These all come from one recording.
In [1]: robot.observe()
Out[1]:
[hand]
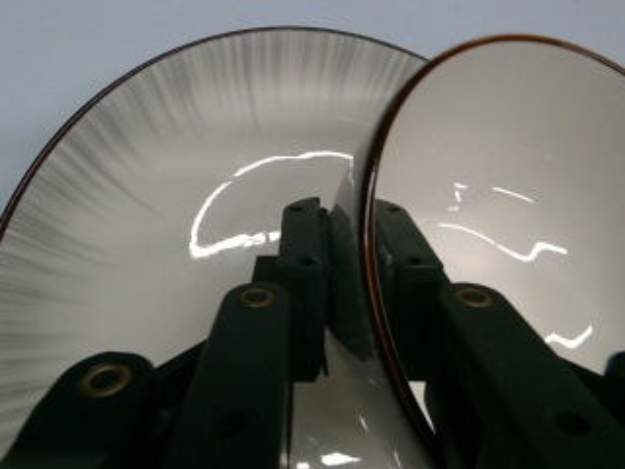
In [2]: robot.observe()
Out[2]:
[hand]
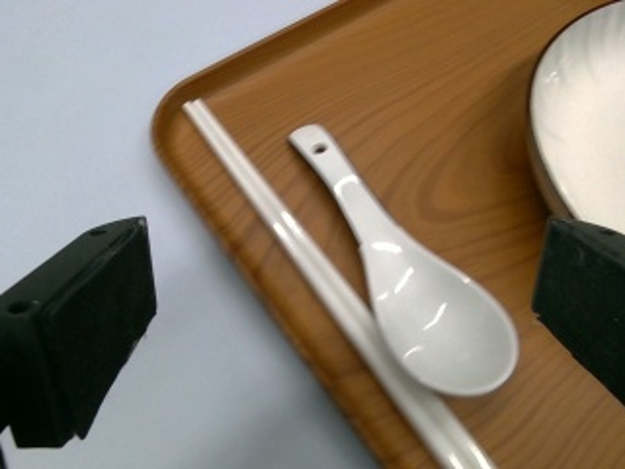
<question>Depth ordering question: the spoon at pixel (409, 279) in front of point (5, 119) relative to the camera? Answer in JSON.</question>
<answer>{"result": true}</answer>
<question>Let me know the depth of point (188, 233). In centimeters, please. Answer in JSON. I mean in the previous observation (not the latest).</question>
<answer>{"result_cm": 13.0}</answer>
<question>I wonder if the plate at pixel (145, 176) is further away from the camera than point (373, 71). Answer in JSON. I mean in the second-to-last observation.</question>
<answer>{"result": false}</answer>
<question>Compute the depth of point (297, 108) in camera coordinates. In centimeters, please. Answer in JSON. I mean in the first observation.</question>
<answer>{"result_cm": 15.0}</answer>
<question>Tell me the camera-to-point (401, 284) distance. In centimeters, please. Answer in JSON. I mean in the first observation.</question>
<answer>{"result_cm": 7.7}</answer>
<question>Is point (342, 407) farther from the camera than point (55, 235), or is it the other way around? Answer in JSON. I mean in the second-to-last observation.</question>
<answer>{"result": "point (342, 407)"}</answer>
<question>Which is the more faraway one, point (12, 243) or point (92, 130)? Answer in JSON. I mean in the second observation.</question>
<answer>{"result": "point (92, 130)"}</answer>
